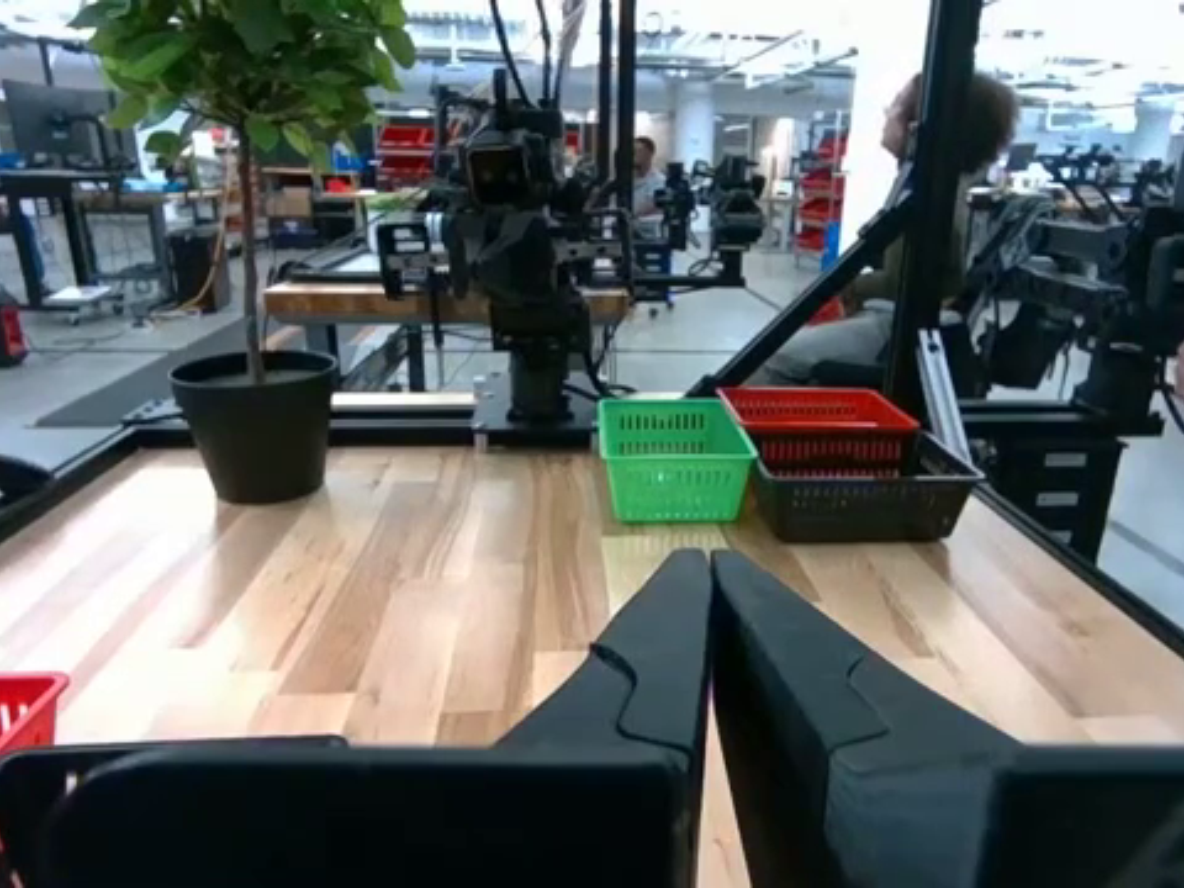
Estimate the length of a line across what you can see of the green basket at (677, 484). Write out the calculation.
Real span ≈ 11.2 cm
Edge pixels: (603, 461), (753, 461)
Span in the image = 753 − 603 = 150 px
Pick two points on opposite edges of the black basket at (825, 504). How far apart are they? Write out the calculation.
Real span ≈ 15.8 cm
Edge pixels: (763, 513), (979, 479)
Span in the image = √((979 − 763)² + (513 − 479)²) = 219 px
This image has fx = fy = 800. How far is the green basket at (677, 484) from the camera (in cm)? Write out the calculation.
Depth = focal length × real span ÷ span in the image = 800 × 11.2 ÷ 150 = 59.7 cm
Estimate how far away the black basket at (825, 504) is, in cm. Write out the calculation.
Depth = focal length × real span ÷ span in the image = 800 × 15.8 ÷ 219 = 57.7 cm
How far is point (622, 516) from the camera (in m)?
0.61
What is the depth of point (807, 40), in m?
4.14
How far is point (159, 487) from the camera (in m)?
0.66
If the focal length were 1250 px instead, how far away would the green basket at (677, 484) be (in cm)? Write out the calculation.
Depth = focal length × real span ÷ span in the image = 1250 × 11.2 ÷ 150 = 93.3 cm
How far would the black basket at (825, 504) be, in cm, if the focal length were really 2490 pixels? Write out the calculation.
Depth = focal length × real span ÷ span in the image = 2490 × 15.8 ÷ 219 = 179.6 cm
